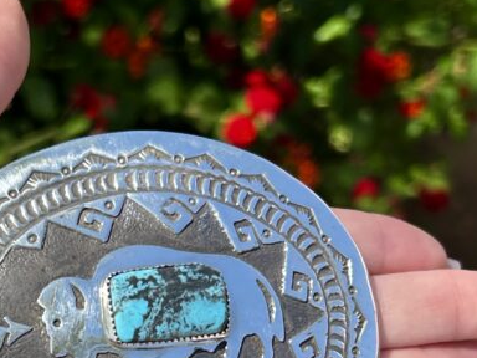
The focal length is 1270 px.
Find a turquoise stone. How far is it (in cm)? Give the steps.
Pixel: (168, 303)
Opposite edges: (111, 307), (226, 300)
Size in the image = sqrt((226 - 111)**2 + (307 - 300)**2) = 115 px
Physical size ~ 2.5 cm
Distance from the camera = focal length * physical size / size in the image = 1270 * 2.5 / 115 = 27.6 cm
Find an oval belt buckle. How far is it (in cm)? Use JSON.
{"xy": [138, 337], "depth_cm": 27.1}
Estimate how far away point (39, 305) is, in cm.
27.4
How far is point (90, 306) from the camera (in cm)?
27.3
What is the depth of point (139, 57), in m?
0.358
